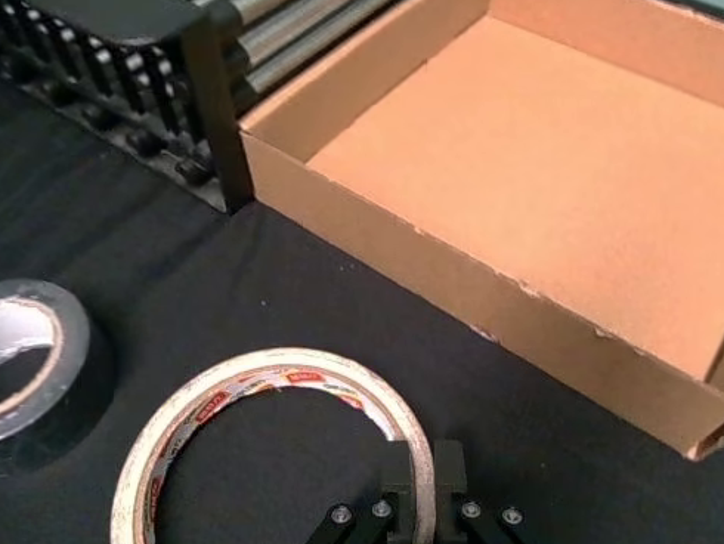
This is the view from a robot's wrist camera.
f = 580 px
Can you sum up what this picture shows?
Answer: A black gripper holds a roll of tape over a dark surface, with another tape roll, an open cardboard box and a device with metal rollers nearby.
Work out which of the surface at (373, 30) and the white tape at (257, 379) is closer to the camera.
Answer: the white tape at (257, 379)
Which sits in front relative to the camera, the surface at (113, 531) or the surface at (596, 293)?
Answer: the surface at (113, 531)
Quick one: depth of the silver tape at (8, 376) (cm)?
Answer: roughly 21.0 cm
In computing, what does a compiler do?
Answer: It translates source code written by a programmer into a lower-level form, such as machine code.
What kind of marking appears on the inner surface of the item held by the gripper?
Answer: Red and white printed labels
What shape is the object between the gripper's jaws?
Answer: A ring
